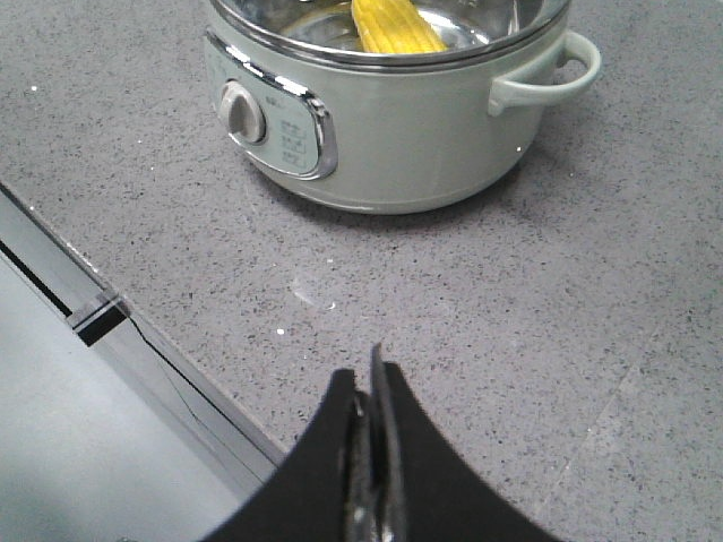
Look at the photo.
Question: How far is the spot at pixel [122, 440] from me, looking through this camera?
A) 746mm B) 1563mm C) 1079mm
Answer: C

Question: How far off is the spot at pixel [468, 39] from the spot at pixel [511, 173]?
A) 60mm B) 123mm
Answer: B

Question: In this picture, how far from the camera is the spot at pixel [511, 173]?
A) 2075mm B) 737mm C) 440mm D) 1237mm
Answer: C

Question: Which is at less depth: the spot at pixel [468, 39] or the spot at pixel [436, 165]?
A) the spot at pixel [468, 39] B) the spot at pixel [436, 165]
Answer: B

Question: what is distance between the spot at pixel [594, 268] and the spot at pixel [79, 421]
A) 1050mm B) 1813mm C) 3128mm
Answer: A

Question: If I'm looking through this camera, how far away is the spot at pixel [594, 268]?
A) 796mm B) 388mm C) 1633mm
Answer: B

